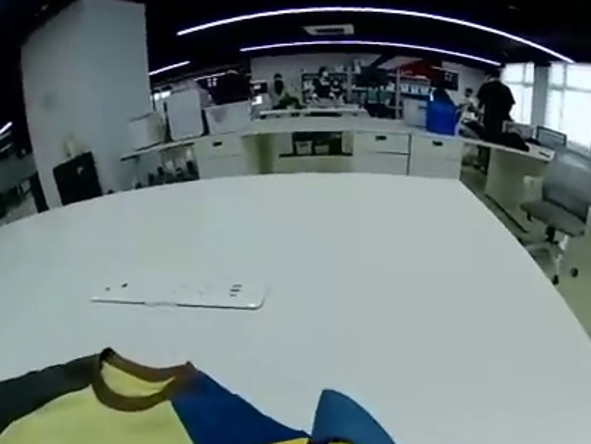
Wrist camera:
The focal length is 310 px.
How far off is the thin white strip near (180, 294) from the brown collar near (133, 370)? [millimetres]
approximately 146 millimetres
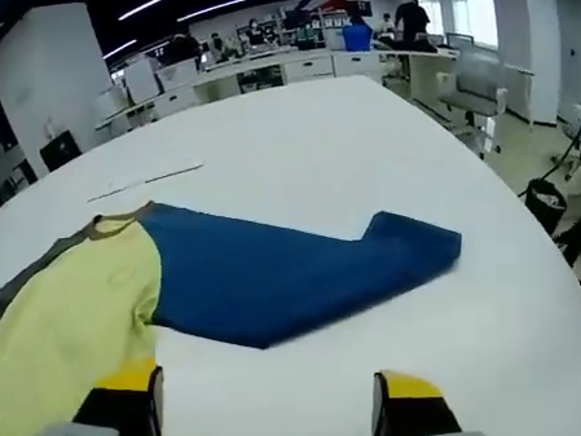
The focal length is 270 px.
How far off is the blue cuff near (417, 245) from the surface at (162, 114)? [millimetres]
approximately 2417 millimetres
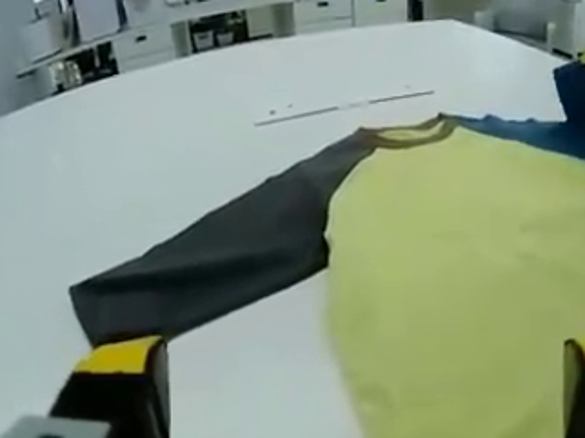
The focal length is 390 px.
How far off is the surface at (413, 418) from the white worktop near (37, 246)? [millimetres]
approximately 435 millimetres
